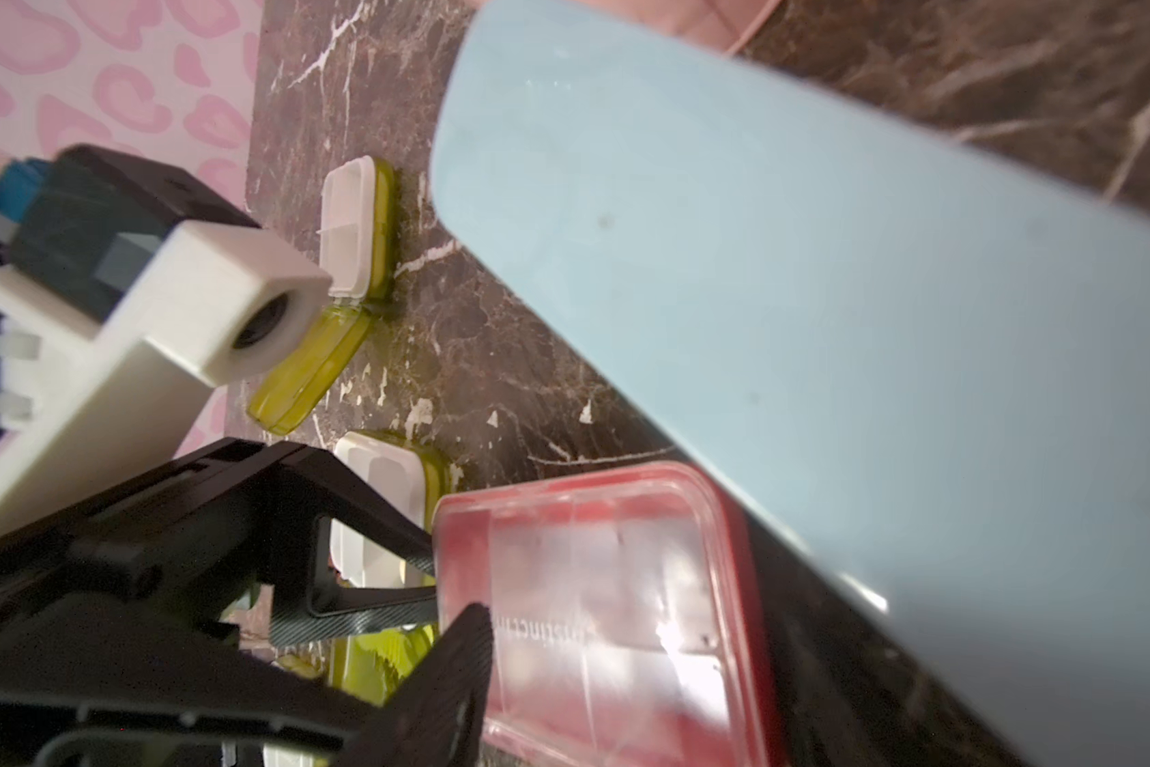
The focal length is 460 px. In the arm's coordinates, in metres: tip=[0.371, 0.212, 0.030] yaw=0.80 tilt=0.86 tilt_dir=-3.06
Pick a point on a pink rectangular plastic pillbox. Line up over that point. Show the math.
Pink rectangular plastic pillbox: at (663, 677)
Going straight down, the gripper lands at: (642, 622)
Gap right in the picture ≈ 0.006 m
Gap up in the picture ≈ -0.008 m
Picture right, in the arm's axes = (cos(yaw), sin(yaw)) = (cos(0.80), sin(0.80)) = (0.697, 0.717)
Picture up, in the arm's axes = (-sin(yaw), cos(yaw)) = (-0.717, 0.697)
Move = gap right · picture right + gap up · picture up = 0.006 · (0.697, 0.717) + (-0.008) · (-0.717, 0.697) = (0.010, -0.001) m
Goal = tip + move = (0.371, 0.212) + (0.010, -0.001) = (0.381, 0.211) m
Length of the move = √(0.010² + (-0.001)²) = 0.010 m
Lined up before the move (within 0.02 m)? 0.010 < 0.02, so yes
